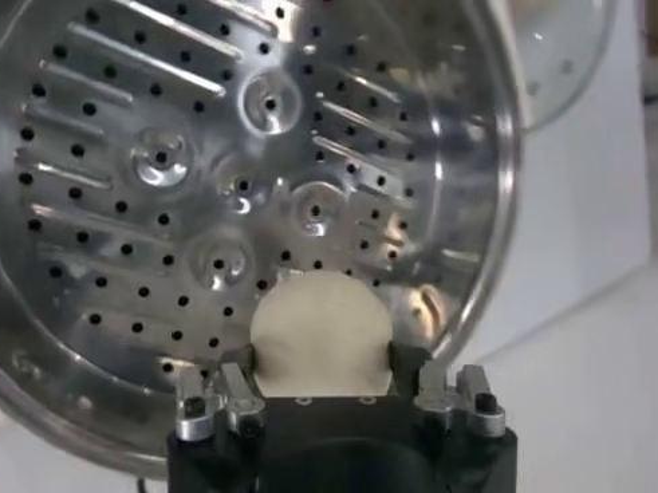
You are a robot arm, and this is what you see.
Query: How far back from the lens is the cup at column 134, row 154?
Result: no cup visible
